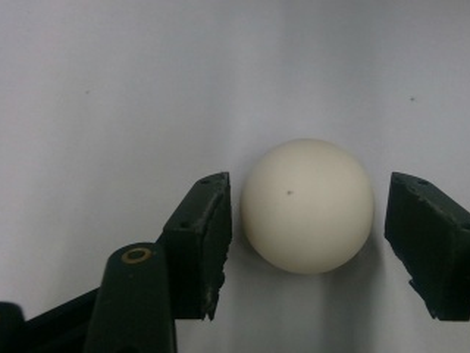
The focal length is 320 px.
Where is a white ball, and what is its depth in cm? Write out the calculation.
Pixel: (306, 197)
Endpoints: (306, 140), (306, 272)
Size in the image = 272 - 140 = 132 px
Real size ≈ 3.6 cm
Depth = focal length × real size / size in the image = 320 × 3.6 / 132 = 8.7 cm
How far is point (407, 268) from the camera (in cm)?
8.4
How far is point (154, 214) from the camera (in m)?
0.115
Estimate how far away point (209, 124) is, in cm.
12.7
